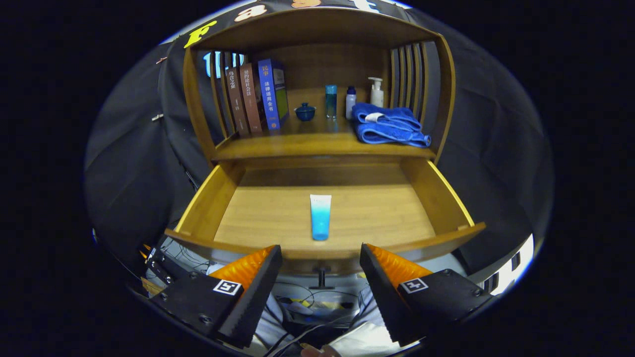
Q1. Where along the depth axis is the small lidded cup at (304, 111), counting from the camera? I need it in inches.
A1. 19.2

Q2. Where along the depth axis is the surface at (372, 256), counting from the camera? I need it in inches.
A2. 4.6

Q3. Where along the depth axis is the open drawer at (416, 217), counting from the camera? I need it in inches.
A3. 13.5

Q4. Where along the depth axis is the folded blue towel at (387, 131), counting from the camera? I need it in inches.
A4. 13.8

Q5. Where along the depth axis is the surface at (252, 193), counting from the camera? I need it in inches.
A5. 17.1

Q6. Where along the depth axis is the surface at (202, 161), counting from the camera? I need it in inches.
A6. 40.9

